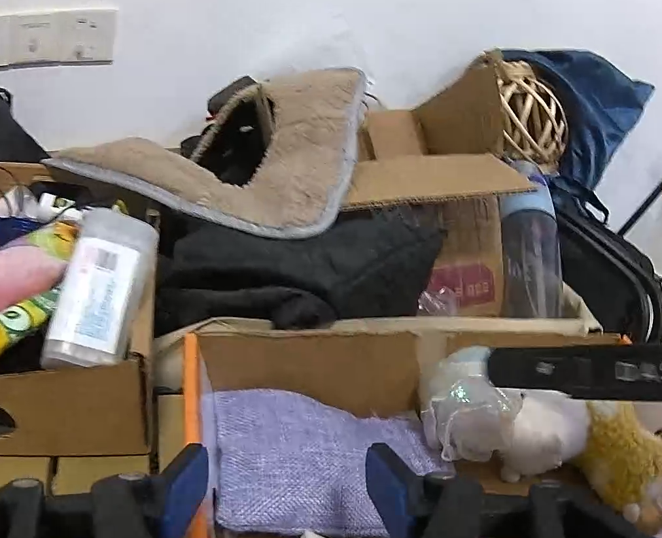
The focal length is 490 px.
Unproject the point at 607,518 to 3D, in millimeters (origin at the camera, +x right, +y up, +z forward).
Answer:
(54, -44, 72)

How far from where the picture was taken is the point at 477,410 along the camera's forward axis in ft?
0.827

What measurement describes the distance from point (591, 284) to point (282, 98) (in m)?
0.400

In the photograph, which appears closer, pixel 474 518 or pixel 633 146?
pixel 474 518

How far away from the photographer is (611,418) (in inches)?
10.77

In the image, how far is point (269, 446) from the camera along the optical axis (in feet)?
0.734

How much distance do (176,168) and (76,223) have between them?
0.322 ft

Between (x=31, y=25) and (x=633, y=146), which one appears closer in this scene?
(x=31, y=25)

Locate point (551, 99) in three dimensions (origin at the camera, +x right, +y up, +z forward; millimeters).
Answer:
(370, 292, 726)

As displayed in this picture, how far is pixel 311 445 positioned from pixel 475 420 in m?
0.093

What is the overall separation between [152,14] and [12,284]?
1.895ft

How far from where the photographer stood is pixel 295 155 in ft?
1.484

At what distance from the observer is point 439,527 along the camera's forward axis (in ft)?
0.247

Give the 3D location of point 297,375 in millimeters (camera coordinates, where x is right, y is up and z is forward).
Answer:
(-19, -60, 273)

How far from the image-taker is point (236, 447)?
21.9 centimetres

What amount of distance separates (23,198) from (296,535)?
40.0cm

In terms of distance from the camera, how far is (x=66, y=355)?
8.05 inches

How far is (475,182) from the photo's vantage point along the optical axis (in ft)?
1.424

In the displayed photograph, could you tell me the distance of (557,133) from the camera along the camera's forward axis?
2.439 ft

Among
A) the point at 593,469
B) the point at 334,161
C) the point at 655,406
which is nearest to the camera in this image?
the point at 593,469

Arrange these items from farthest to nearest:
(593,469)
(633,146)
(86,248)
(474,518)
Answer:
(633,146) → (593,469) → (86,248) → (474,518)

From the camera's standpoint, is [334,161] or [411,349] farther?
[334,161]

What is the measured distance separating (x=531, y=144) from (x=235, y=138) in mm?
472
